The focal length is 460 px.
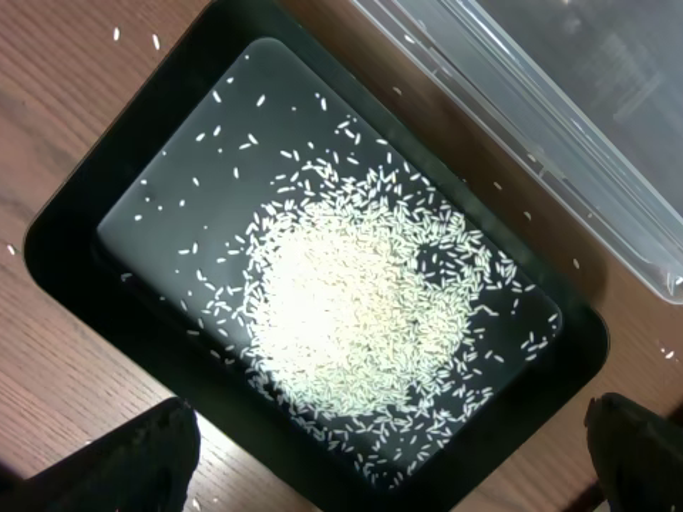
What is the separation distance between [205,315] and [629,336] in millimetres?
263

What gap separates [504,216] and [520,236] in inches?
0.61

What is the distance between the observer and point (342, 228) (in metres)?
0.27

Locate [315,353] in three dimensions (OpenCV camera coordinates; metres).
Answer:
(-0.015, 0.060, 0.288)

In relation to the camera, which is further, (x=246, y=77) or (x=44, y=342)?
(x=44, y=342)

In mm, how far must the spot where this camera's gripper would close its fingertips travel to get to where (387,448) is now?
222

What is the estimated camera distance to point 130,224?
0.28 metres

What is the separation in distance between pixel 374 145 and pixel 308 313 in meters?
0.11

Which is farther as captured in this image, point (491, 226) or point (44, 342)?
point (44, 342)

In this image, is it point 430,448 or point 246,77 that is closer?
point 246,77

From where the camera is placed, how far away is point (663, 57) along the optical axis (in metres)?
0.24

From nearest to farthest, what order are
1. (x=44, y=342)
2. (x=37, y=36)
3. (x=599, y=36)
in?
(x=599, y=36) < (x=37, y=36) < (x=44, y=342)

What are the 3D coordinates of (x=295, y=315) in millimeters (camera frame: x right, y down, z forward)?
(-27, 36, 284)

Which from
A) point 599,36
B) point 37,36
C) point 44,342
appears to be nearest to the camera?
point 599,36

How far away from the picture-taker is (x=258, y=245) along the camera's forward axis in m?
0.28

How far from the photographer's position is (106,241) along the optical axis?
287mm

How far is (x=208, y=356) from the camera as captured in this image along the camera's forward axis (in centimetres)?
29.4

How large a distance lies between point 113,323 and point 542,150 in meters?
0.26

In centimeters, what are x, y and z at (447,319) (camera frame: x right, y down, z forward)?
(6.5, 3.9, 27.7)

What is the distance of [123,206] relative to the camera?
28.1cm

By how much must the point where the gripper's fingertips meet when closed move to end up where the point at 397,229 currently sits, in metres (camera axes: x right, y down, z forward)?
(0.024, -0.049, 0.174)

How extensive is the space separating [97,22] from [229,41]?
0.08 metres

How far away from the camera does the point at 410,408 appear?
0.29m

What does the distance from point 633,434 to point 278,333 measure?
9.10 inches

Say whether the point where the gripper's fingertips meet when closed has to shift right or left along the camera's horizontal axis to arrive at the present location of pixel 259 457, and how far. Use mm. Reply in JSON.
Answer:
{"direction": "left", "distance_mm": 57}

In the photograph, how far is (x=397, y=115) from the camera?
260mm

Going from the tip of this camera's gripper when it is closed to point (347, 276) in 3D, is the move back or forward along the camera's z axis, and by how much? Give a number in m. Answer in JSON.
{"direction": "forward", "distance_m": 0.182}
